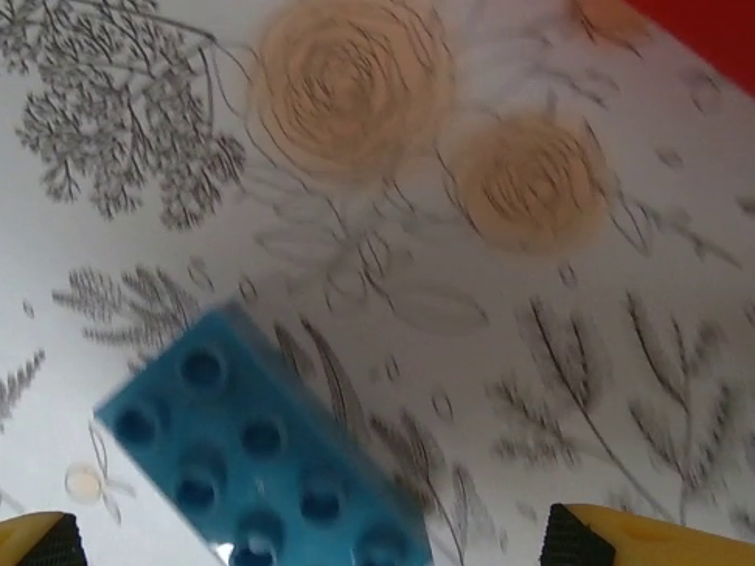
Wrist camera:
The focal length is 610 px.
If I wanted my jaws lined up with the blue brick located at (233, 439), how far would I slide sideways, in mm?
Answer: 14 mm to the left
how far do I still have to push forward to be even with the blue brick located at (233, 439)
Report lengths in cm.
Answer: 2.0 cm
